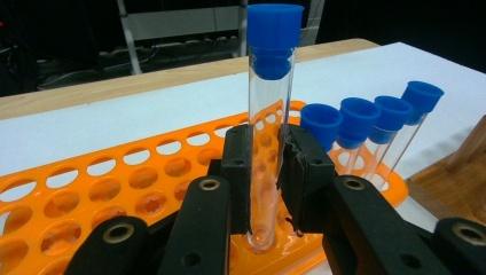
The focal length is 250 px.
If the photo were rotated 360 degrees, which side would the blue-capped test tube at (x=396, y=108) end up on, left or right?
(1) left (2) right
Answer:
(2)
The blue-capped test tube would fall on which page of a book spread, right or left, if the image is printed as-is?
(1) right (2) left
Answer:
(1)
